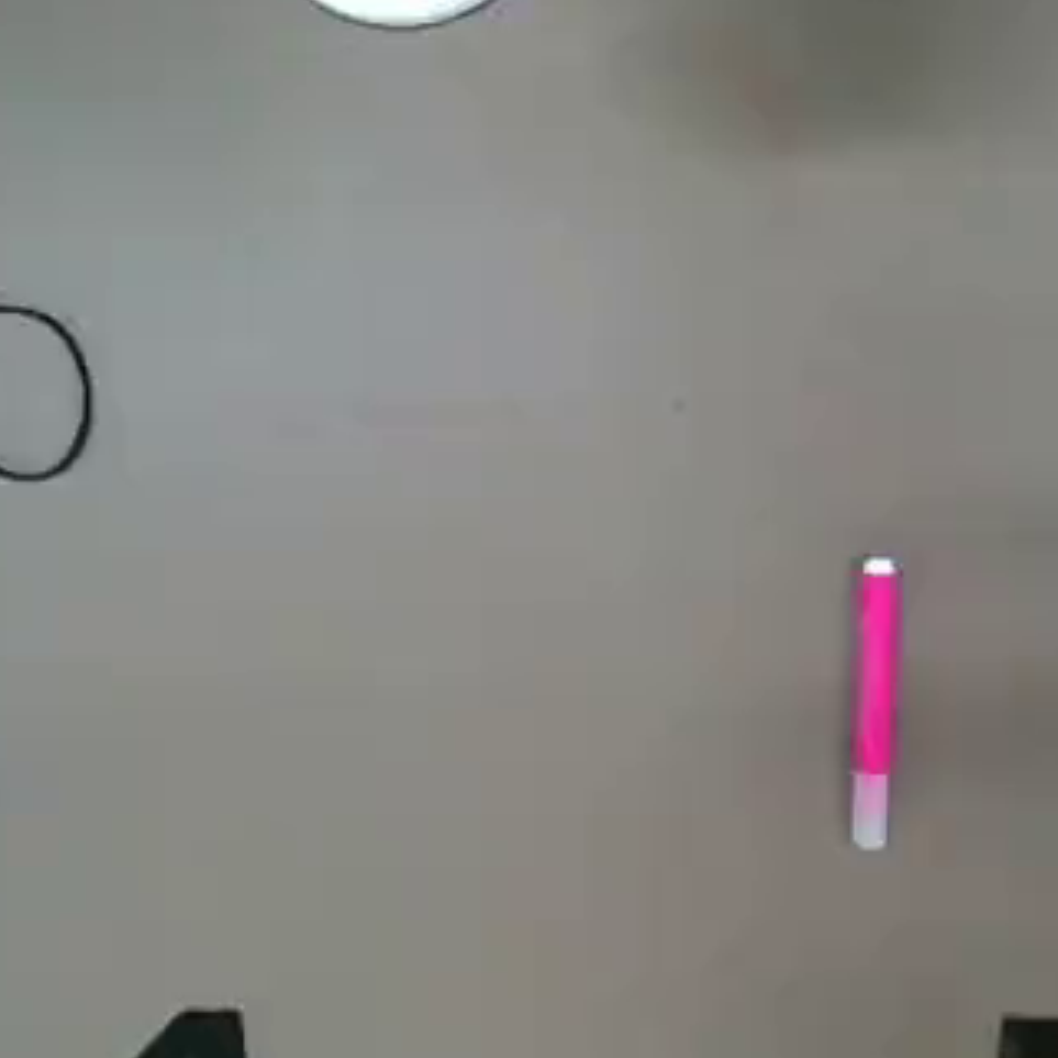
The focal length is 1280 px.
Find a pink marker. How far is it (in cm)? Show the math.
Location: (875, 703)
Opposite edges: (868, 849), (880, 559)
Size in the image = √((880 − 868)² + (849 − 559)²) = 290 px
True size ≈ 13.4 cm
Distance from the camera = focal length × true size / size in the image = 1280 × 13.4 / 290 = 59.1 cm
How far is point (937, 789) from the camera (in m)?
0.590
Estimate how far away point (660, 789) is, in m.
0.593
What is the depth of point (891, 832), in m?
0.594
